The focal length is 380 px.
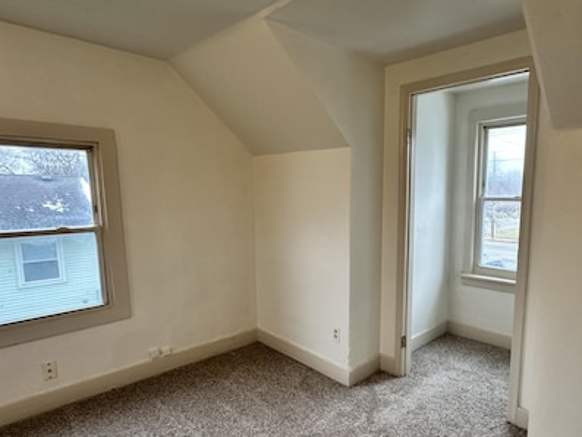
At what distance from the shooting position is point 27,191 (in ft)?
8.03

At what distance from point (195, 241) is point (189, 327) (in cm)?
69

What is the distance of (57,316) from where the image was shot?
250cm

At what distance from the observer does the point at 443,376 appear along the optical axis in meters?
2.58

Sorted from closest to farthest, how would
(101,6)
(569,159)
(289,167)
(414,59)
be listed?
(569,159) < (101,6) < (414,59) < (289,167)

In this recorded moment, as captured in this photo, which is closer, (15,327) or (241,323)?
(15,327)

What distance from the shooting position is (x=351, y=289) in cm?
255

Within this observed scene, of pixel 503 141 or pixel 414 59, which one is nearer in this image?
pixel 414 59

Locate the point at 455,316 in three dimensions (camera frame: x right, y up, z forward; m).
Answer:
(1.61, -0.95, 3.41)

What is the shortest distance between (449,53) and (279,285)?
2.10 meters

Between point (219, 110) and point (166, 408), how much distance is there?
2.12 m

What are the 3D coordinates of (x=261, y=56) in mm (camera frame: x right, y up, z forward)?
(-145, 925, 2278)

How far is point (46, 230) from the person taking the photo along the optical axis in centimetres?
249

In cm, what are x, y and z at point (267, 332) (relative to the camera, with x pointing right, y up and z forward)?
(-18, -101, 330)

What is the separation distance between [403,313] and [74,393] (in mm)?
2249

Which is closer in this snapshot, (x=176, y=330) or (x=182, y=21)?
(x=182, y=21)

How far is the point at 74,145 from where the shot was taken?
257cm

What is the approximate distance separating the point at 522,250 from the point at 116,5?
8.05 feet

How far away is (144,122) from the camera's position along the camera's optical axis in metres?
2.79

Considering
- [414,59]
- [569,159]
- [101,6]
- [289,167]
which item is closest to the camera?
[569,159]

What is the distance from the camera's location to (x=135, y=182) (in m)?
2.76

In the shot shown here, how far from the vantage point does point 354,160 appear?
2.50 meters

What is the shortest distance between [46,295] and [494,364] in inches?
126
